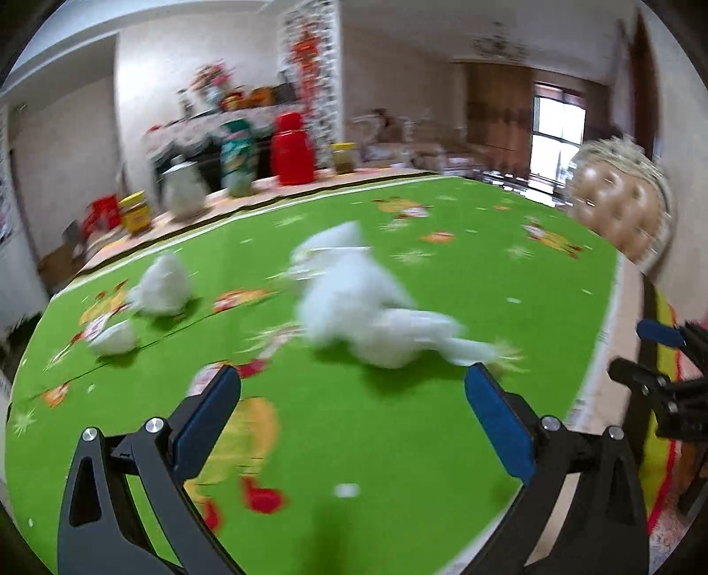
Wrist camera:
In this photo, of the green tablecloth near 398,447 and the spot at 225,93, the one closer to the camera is the green tablecloth near 398,447.
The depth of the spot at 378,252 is 38.8 cm.
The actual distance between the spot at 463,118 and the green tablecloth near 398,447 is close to 604.6 cm.
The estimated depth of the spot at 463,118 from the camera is 444.3 cm.
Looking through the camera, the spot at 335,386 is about 20.4 cm away.
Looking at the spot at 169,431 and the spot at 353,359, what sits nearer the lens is the spot at 169,431.
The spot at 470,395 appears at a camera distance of 10.4 cm.
